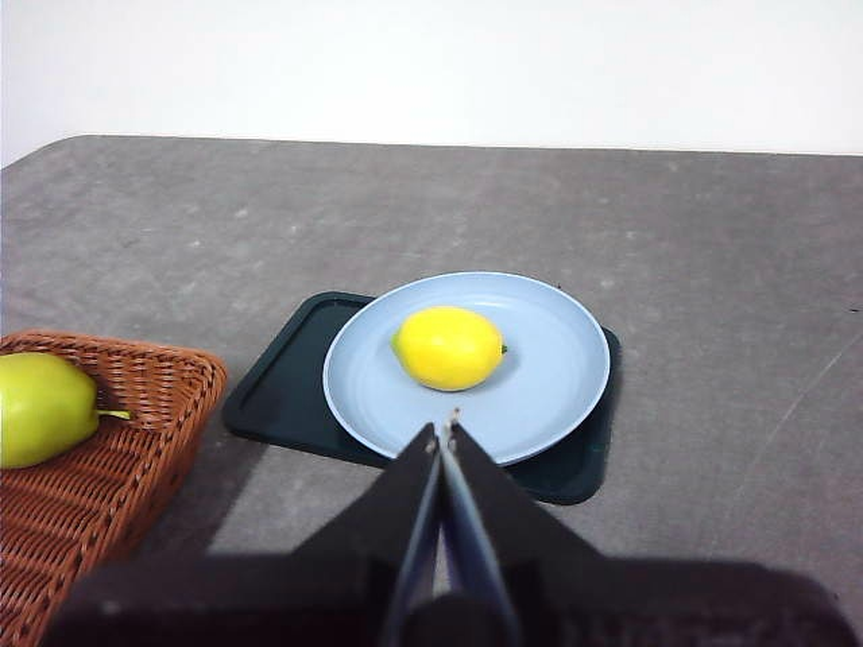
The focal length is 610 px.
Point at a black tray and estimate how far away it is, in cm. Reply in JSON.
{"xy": [277, 405], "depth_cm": 43.9}
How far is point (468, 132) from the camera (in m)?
0.773
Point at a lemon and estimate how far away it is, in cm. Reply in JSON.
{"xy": [448, 347], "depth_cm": 39.7}
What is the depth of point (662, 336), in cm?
47.0
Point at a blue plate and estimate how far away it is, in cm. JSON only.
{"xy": [546, 384], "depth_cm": 42.3}
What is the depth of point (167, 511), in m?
0.382
